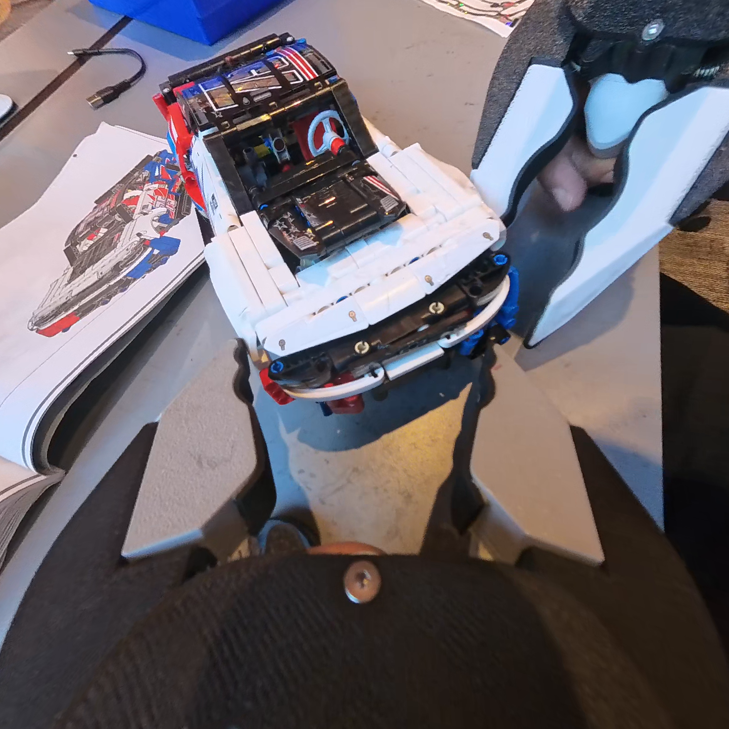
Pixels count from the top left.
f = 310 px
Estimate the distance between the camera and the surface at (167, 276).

19.9 cm.

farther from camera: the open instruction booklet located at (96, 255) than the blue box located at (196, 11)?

Nope.

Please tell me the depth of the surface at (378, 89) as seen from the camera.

28.0 cm.

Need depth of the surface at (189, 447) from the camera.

7.8 cm.

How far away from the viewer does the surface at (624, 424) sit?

15.0 cm.

